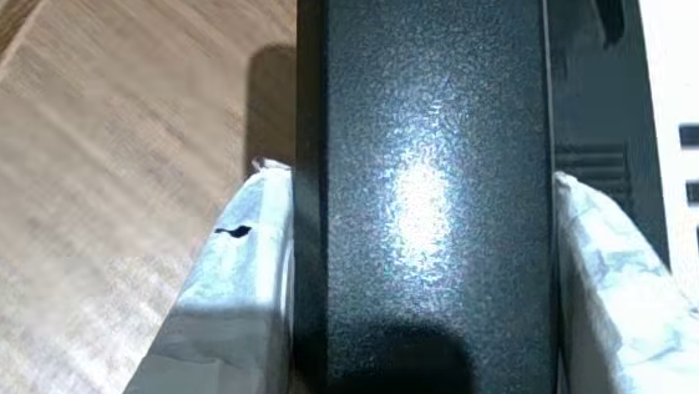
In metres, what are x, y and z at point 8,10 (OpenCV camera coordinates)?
(-0.116, -0.063, 0.280)

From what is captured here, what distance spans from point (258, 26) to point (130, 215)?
83 mm

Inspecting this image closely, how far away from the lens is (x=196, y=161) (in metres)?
0.280

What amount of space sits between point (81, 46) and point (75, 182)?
0.161 ft

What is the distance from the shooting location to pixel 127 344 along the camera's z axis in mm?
257

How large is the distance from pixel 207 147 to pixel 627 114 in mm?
139

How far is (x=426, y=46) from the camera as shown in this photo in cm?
10.3

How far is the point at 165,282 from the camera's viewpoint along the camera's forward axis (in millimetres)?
266

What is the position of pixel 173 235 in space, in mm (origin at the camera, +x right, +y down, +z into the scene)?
(-58, 14, 271)

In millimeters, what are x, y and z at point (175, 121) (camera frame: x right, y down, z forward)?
(-60, -25, 283)

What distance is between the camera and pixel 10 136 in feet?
0.887

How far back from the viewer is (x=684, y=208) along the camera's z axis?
0.256 metres

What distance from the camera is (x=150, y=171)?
276 millimetres

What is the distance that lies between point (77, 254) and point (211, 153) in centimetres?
5.6

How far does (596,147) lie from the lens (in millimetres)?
253

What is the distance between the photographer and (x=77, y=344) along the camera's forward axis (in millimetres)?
254
